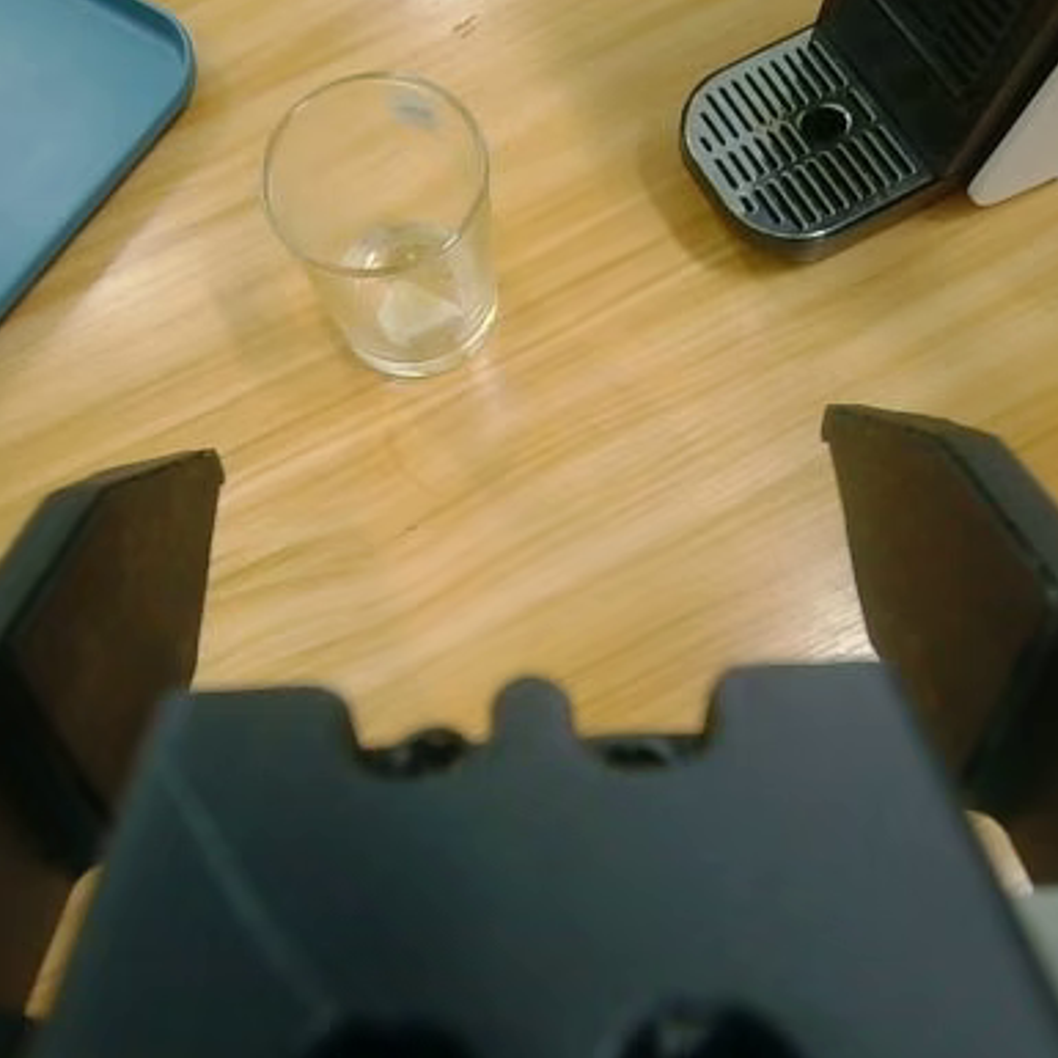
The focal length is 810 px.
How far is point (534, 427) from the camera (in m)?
0.319
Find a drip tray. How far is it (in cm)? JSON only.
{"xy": [790, 144], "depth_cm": 31.6}
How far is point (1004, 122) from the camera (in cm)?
28.5
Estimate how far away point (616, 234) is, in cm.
33.8
